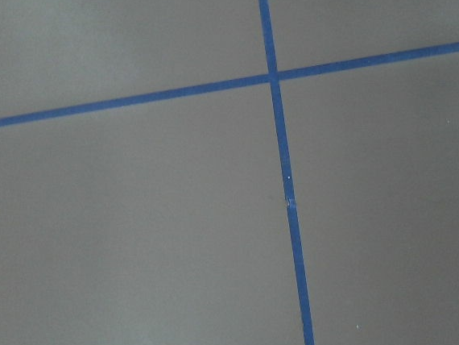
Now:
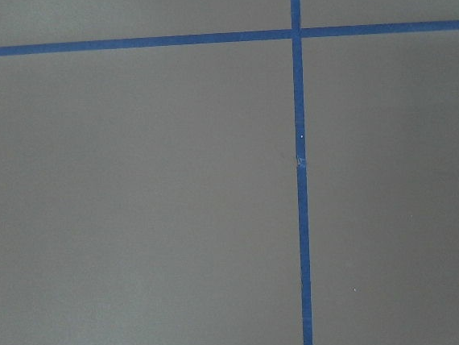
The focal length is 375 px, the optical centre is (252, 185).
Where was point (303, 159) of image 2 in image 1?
[292, 199]
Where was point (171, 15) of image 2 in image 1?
[152, 72]
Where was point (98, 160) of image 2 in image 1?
[95, 218]
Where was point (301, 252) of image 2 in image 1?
[299, 294]
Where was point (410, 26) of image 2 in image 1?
[388, 56]
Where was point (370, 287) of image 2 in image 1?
[372, 325]
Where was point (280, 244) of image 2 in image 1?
[277, 287]
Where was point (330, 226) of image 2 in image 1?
[326, 265]
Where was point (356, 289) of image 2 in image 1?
[358, 328]
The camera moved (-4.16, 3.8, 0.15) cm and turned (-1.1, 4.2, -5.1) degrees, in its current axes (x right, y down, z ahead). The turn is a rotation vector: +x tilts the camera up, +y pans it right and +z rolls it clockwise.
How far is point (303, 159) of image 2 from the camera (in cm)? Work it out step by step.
Match in image 1: (292, 199)
Lens distortion: small
With the camera's turn undone = (292, 199) rotated by (1.1, -4.2, 5.1) degrees = (263, 194)
Parallax in x = 263 - 303 = -40 px
Pixels from centre = 263 - 252 = 11 px
Depth = (focal length · move right - pixels from centre · move ahead) / parallax = (375 · (-4.16) - 11 · 0.15) / (-40) = (-1560 - 1.65) / (-40) = -1561.65 / (-40) = 39.0 cm
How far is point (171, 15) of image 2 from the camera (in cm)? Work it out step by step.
Match in image 1: (152, 72)
Lens distortion: small
With the camera's turn undone = (152, 72) rotated by (1.1, -4.2, 5.1) degrees = (132, 52)
Parallax in x = 132 - 171 = -39 px
Pixels from centre = 132 - 252 = -120 px
Depth = (focal length · move right - pixels from centre · move ahead) / parallax = (375 · (-4.16) - (-120) · 0.15) / (-39) = (-1560 - (-18)) / (-39) = -1542 / (-39) = 39.5 cm
